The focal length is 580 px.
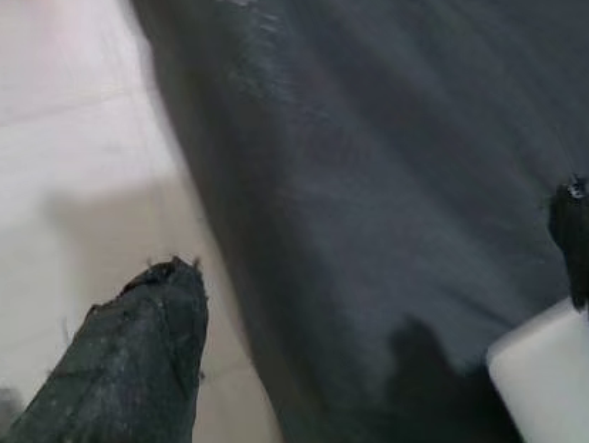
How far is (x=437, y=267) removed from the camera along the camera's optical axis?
0.16m

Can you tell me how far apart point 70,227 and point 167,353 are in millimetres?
841

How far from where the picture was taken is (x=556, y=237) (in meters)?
0.10

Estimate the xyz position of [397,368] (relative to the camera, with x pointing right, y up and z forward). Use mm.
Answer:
(27, -38, 148)

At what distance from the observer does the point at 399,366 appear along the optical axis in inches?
5.85

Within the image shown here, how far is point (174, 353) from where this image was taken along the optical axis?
0.09 meters

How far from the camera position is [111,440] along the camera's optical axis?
0.07m

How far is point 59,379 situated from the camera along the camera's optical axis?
73 millimetres

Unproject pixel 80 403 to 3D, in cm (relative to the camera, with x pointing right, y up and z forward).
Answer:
(-2.5, -2.1, 6.9)

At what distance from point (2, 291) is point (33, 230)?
96 millimetres

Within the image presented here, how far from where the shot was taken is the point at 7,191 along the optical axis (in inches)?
34.60

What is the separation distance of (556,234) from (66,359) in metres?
0.08

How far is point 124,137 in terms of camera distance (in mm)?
895

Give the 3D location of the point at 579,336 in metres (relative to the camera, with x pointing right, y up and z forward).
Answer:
(0.053, -0.022, 0.105)

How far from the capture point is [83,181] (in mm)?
881
